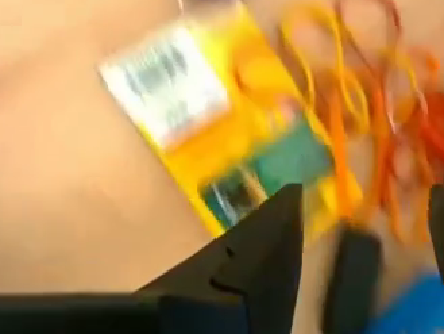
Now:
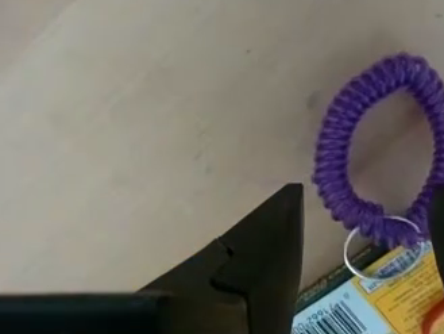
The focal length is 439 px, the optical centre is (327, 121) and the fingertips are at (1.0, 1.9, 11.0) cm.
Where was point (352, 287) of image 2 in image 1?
[182, 26]
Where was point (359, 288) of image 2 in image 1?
[186, 26]
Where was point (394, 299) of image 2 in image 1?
[212, 37]
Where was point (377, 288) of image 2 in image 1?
[200, 27]
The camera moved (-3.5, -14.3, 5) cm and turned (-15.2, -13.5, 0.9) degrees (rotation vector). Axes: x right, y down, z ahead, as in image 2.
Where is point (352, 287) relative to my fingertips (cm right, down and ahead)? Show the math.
Same point in image 1: (182, 26)
Lens distortion: small
Without the rotation = (182, 26) rotated by (15.2, 13.5, -0.9) degrees = (280, -97)
Disparity in y = -97 − 287 = -384 px
Pixels from centre = -97 − 121 = -218 px
Depth = (focal length × move down − pixels from centre × move ahead) / disparity = (439 × (-14.3) − (-218) × 5) / (-384) = (-6277.7 − (-1090)) / (-384) = -5187.7 / (-384) = 13.5 cm
Right of the camera = (x − centre x) × depth / focal length = (352 − 327) × 13.5 / 439 = 0.8 cm
Down from the camera = (y − centre y) × depth / focal length = (287 − 121) × 13.5 / 439 = 5.1 cm
From the fingertips = (right, down, depth) − fingertips = (0.8, 5.1, 13.5) − (1.0, 1.9, 11.0) = (-0.2, 3.2, 2.5) cm
Between the fingers? no
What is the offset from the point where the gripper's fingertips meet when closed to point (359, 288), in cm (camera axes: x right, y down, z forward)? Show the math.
Same point in image 1: (186, 26)
Lens distortion: small
Without the rotation = (186, 26) rotated by (15.2, 13.5, -0.9) degrees = (284, -97)
Disparity in y = -97 − 288 = -385 px
Pixels from centre = -97 − 121 = -218 px
Depth = (focal length × move down − pixels from centre × move ahead) / disparity = (439 × (-14.3) − (-218) × 5) / (-385) = (-6277.7 − (-1090)) / (-385) = -5187.7 / (-385) = 13.5 cm
Right of the camera = (x − centre x) × depth / focal length = (359 − 327) × 13.5 / 439 = 1.0 cm
Down from the camera = (y − centre y) × depth / focal length = (288 − 121) × 13.5 / 439 = 5.1 cm
From the fingertips = (right, down, depth) − fingertips = (1.0, 5.1, 13.5) − (1.0, 1.9, 11.0) = (0.0, 3.2, 2.5) cm
Between the fingers? no
